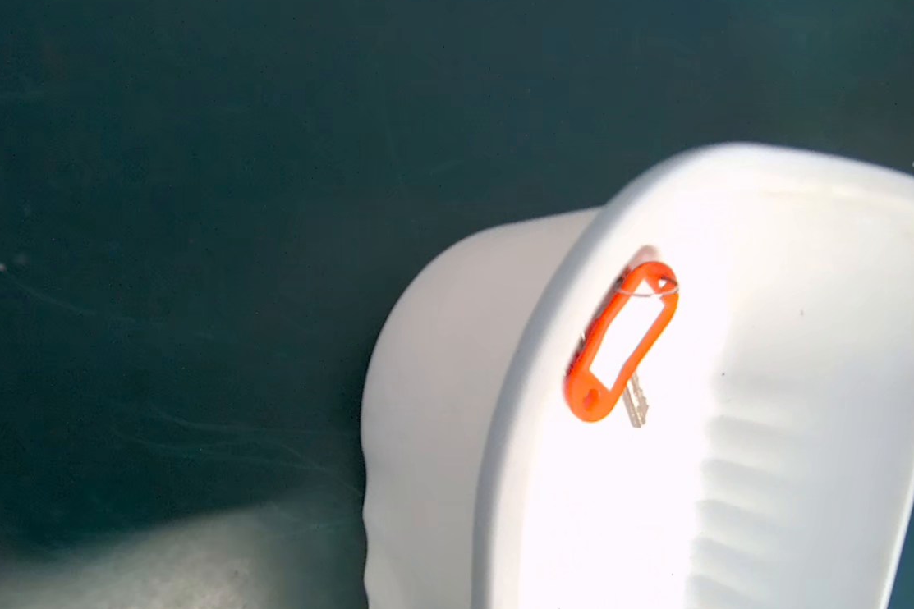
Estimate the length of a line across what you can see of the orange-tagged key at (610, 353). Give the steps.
Actual span ≈ 4.9 cm
Edges: (573, 412), (667, 265)
Span in pixels = √((667 - 573)² + (412 - 265)²) = 174 px
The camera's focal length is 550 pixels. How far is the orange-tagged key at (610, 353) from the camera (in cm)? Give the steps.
Distance from the camera = focal length · actual span / span in pixels = 550 · 4.9 / 174 = 15.5 cm
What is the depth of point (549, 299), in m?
0.075
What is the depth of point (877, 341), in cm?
15.3
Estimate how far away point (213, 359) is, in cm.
10.8
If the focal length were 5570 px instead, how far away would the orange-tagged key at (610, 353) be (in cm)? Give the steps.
Distance from the camera = focal length · actual span / span in pixels = 5570 · 4.9 / 174 = 156.9 cm
